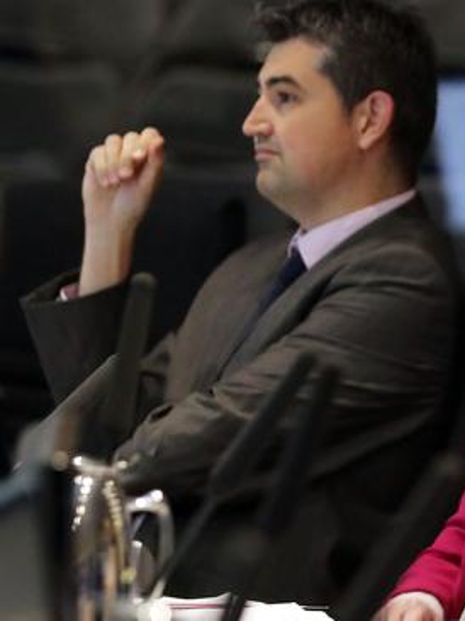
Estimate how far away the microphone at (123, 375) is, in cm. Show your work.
Edges: (146, 273), (108, 457)
Real size across the view: about 15.8 cm
Size in pixels = sqrt((146 - 108)^2 + (457 - 273)^2) = 188 px
Focal length: about 6070 px
Distance from the camera = focal length * real size / size in pixels = 6070 * 15.8 / 188 = 510.1 cm
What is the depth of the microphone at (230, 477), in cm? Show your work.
Edges: (314, 360), (156, 574)
Real size across the view: about 21.6 cm
Size in pixels = sqrt((314 - 156)^2 + (574 - 360)^2) = 266 px
Distance from the camera = focal length * real size / size in pixels = 6070 * 21.6 / 266 = 492.9 cm
